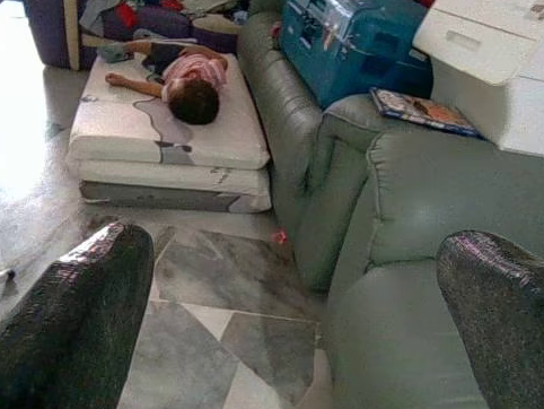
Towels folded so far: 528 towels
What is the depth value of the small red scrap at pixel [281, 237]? 1.390m.
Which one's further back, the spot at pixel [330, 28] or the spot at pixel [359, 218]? Farther: the spot at pixel [330, 28]
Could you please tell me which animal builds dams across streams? The beaver
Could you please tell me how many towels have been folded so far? 528 towels
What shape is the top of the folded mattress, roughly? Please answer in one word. Rectangular
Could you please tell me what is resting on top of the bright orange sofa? The sofa is actually a dull grey-green, not bright orange.
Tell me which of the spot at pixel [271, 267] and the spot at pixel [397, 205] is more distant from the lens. The spot at pixel [271, 267] is further.
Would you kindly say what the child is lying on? A folded mattress
